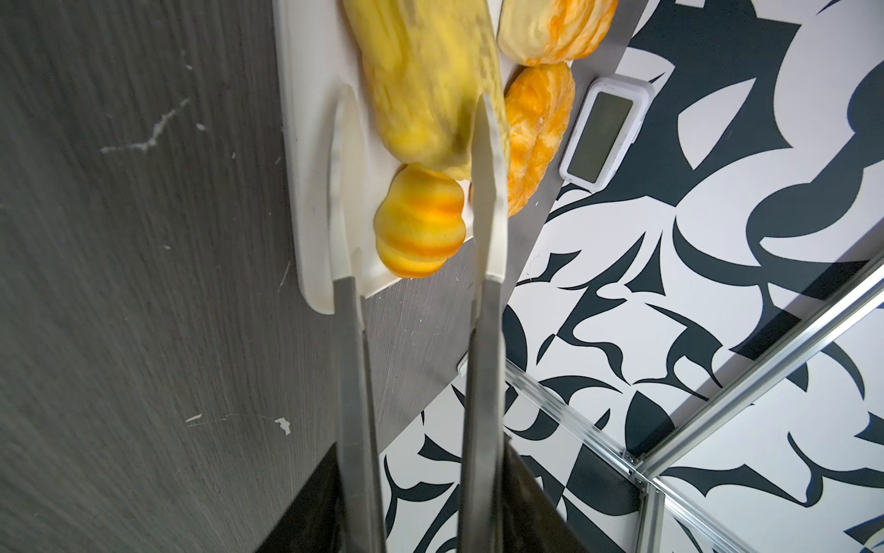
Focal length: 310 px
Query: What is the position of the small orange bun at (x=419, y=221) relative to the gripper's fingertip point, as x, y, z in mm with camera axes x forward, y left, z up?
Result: 94, 1, 83
